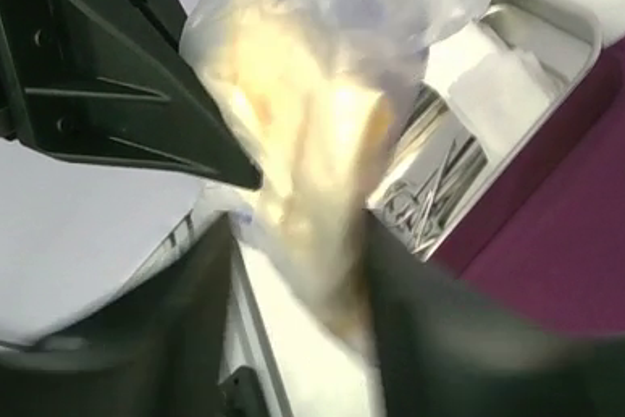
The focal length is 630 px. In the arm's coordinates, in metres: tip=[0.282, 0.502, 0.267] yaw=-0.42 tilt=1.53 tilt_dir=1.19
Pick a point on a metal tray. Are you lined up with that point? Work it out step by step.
Metal tray: pixel (569, 37)
Spot straight below the gripper: (302, 235)
Error right in the picture ≈ 0.018 m
Error up in the picture ≈ 0.236 m
Picture right, in the arm's axes = (cos(yaw), sin(yaw)) = (cos(-0.42), sin(-0.42)) = (0.913, -0.408)
Picture up, in the arm's axes = (-sin(yaw), cos(yaw)) = (0.408, 0.913)
Move = error right × picture right + error up × picture up = 0.018 × (0.913, -0.408) + 0.236 × (0.408, 0.913) = (0.113, 0.208) m
Target = tip + move = (0.282, 0.502) + (0.113, 0.208) = (0.395, 0.710) m
Distance to move = √(0.113² + 0.208²) = 0.237 m
Lined up (within 0.02 m)? 0.237 ≥ 0.02, so no
